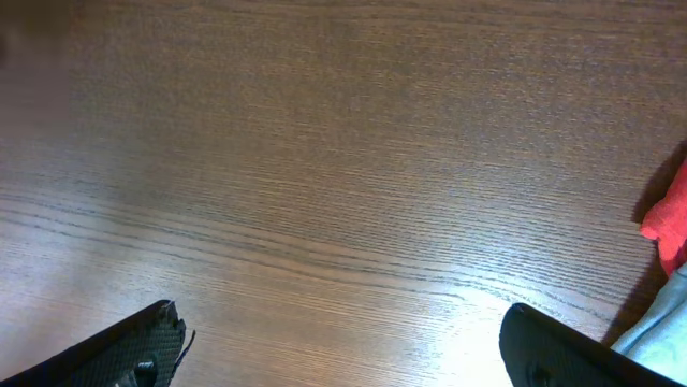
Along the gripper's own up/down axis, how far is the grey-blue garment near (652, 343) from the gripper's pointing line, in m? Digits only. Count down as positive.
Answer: 0.10
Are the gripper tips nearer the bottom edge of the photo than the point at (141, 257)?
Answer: yes
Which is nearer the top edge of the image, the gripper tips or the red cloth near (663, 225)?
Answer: the red cloth near (663, 225)
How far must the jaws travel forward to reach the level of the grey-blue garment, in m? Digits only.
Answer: 0.08
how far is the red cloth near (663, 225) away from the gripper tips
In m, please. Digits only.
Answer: 0.21
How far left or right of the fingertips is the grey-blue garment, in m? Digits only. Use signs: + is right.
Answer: 0.19
